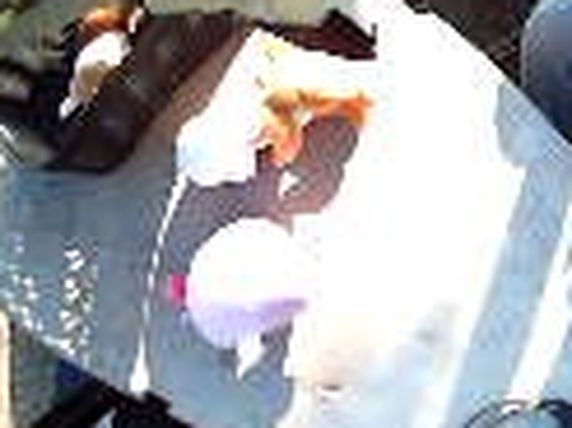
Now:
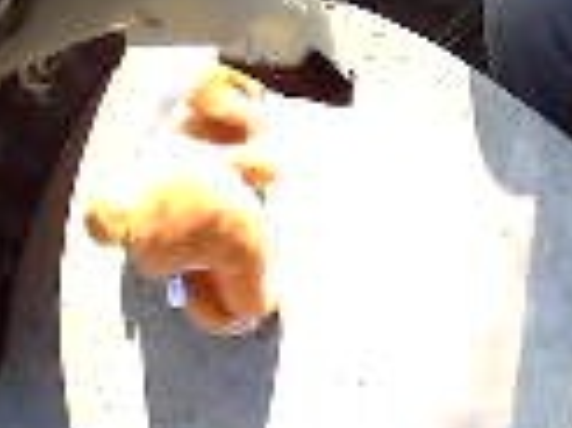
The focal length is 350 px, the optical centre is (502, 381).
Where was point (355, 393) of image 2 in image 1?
[376, 259]
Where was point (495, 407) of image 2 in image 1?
[469, 305]
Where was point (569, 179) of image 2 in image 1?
[556, 163]
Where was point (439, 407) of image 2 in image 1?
[429, 289]
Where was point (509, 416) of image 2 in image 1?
[478, 315]
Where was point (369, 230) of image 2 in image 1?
[413, 159]
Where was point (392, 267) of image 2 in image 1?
[422, 186]
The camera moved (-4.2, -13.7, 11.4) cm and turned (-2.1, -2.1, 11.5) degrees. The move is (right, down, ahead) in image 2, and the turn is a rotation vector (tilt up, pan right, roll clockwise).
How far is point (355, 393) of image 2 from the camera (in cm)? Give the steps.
Same point in image 1: (376, 259)
Lens distortion: too large to triangulate
Depth by eye ≈ 27.5 cm
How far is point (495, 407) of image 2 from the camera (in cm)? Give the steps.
Same point in image 1: (469, 305)
Lens distortion: small
Corrected for the turn = (469, 305) rotated by (2.1, 2.1, -11.5) degrees = (466, 299)
Disparity in y = 299 - 407 = -108 px
Pixels from centre = 299 - 381 = -82 px
Depth = (focal length × move down - pixels from centre × move ahead) / disparity = (350 × (-13.7) - (-82) × 11.4) / (-108) = (-4795 - (-934.8)) / (-108) = -3860.2 / (-108) = 35.7 cm
